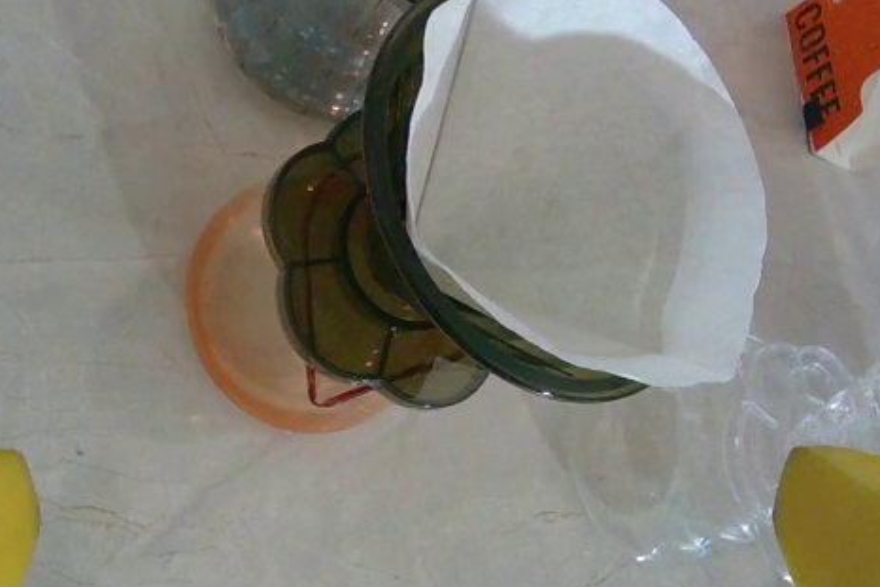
1. Looking at the image, how far left or right of the fingertips is the filter located at (x=590, y=178)?
It's 54 millimetres to the right.
2. Compute the distance along the gripper's forward axis from the finger tips to the brown dripper located at (x=355, y=284).
I'd say 122 millimetres.
3. Determine the axial distance between the fingertips and the filter located at (x=590, y=178).
It's 124 millimetres.
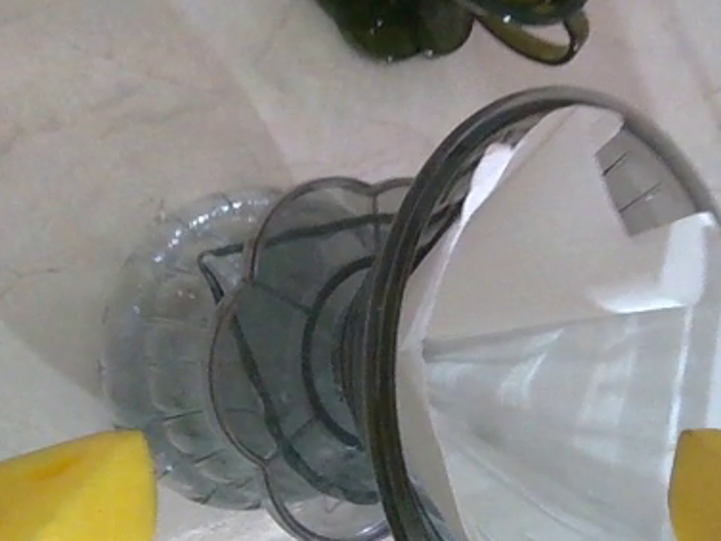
4. Looking at the image, how far left or right of the fingertips is the dripper located at (x=303, y=356)?
It's 25 millimetres to the left.
5. Compute the distance along the gripper's forward axis from the finger tips to the dripper located at (x=303, y=356).
I'd say 77 millimetres.
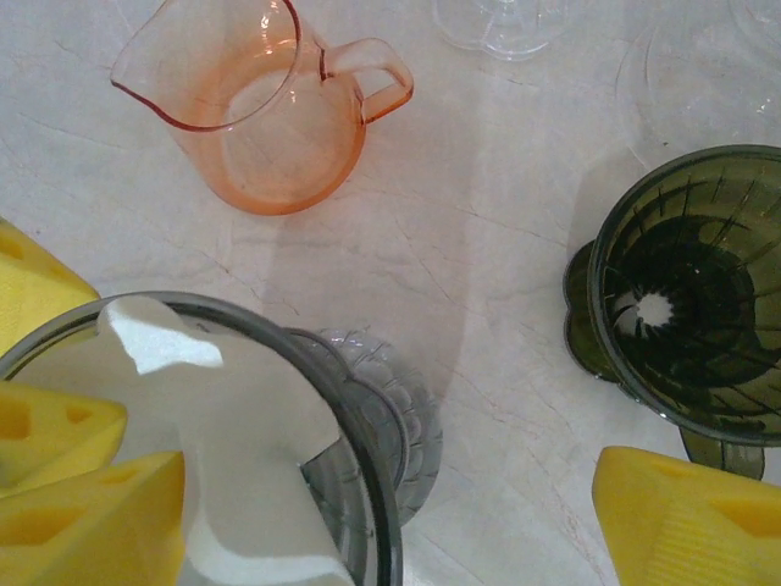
6. Looking at the image, how far left or right of the fingertips is the pitcher located at (x=262, y=122)?
It's 55 millimetres to the left.
7. Compute the distance along the gripper's forward axis from the finger tips to the pitcher located at (x=262, y=122).
I'd say 152 millimetres.
